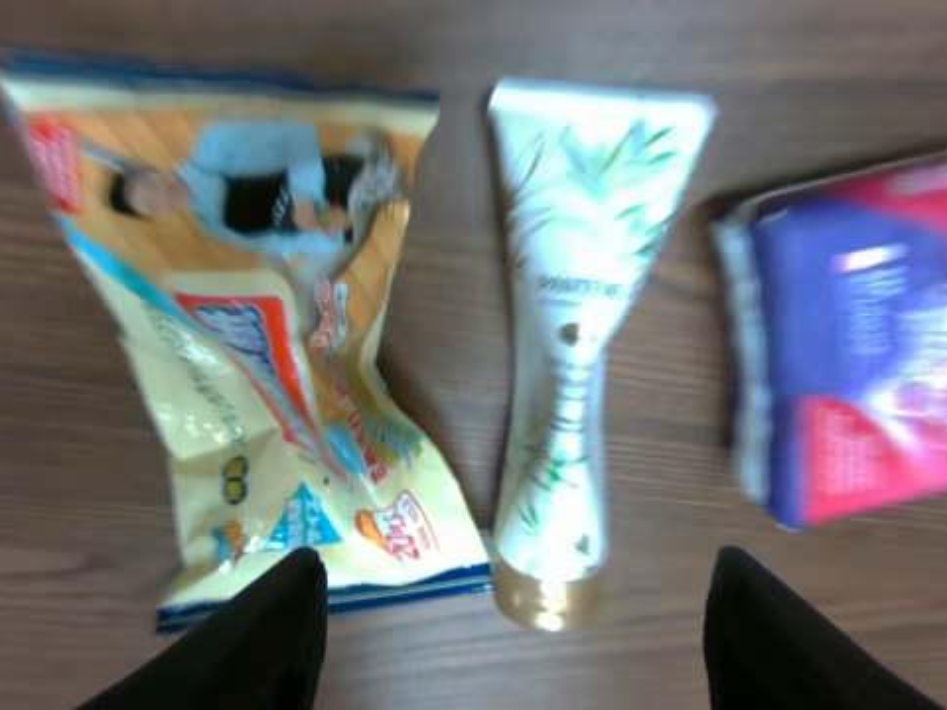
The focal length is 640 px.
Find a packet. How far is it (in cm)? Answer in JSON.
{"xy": [918, 265], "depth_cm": 21.7}
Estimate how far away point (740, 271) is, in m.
0.24
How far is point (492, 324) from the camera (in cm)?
27.3
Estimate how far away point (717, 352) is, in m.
0.29
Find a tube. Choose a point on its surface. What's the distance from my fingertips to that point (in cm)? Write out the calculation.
Where the fingertips would meet: at (499, 583), depth ≈ 9.5 cm
Tube: at (596, 144), depth ≈ 22.6 cm
Ahead = object depth - fingertip depth = 22.6 - 9.5 = 13.1 cm
Right of the fingertips ≈ 3.3 cm
Down from the fingertips ≈ -10.8 cm
Distance = √(ahead² + right² + down²) = √(13.1² + 3.3² + (-10.8)²) = 17.3 cm
